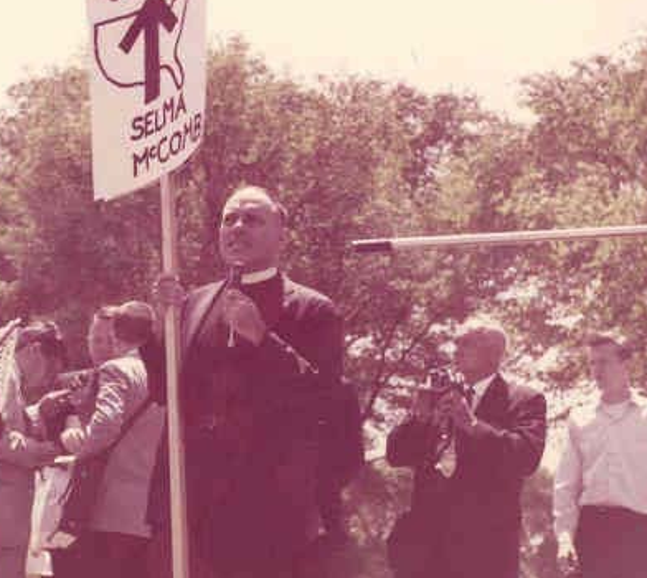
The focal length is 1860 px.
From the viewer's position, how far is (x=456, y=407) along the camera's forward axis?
8.38 metres

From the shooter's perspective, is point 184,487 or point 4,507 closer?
point 184,487

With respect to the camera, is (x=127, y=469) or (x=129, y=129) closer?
(x=129, y=129)

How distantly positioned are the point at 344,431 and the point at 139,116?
5.98ft

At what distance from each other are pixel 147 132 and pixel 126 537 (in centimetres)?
237

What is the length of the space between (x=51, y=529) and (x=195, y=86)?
12.0ft

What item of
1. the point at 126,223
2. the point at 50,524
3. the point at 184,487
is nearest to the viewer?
the point at 184,487

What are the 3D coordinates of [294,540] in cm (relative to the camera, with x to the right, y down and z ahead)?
(-10, 89, 655)

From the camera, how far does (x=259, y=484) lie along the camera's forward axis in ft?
21.3

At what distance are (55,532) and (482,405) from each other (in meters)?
2.23

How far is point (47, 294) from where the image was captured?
3643 centimetres

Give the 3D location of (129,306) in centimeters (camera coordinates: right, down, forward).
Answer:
(-95, 8, 908)

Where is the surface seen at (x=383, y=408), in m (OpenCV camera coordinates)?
(1.30, 2.59, 40.21)

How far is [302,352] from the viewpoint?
6.67 m

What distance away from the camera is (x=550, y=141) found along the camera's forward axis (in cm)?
3971

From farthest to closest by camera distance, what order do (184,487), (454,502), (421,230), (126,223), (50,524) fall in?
(421,230) → (126,223) → (50,524) → (454,502) → (184,487)

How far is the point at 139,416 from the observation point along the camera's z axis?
9.01m

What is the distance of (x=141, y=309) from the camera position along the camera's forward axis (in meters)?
9.03

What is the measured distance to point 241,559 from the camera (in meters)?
6.51

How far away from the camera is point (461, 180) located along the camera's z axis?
4256 cm

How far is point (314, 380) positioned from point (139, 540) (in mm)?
2468

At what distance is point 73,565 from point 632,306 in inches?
920

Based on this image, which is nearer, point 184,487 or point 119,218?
point 184,487
